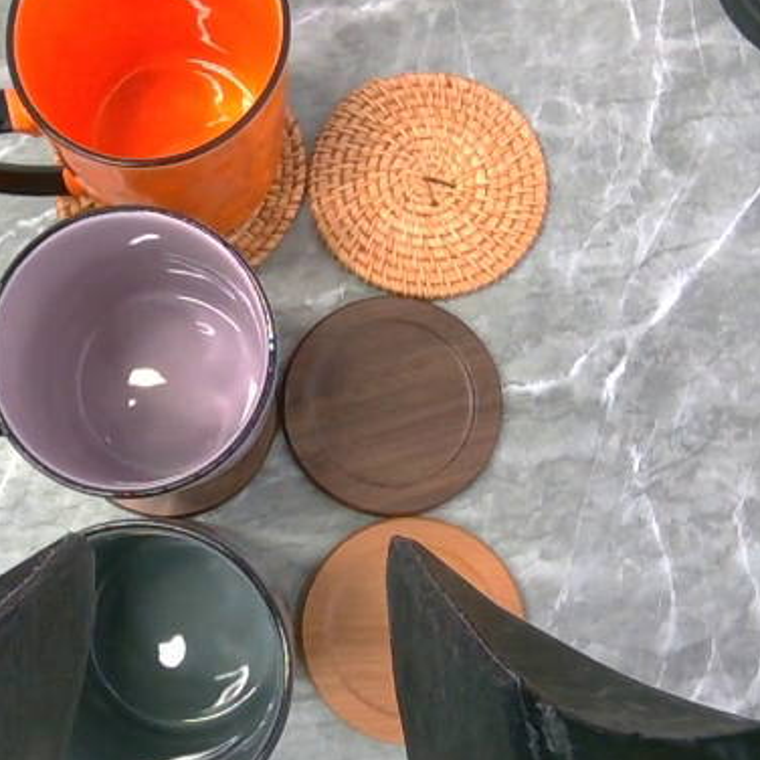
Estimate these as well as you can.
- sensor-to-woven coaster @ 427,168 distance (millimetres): 331
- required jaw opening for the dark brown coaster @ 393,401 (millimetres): 87
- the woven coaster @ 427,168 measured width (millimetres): 97
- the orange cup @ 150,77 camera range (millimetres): 323
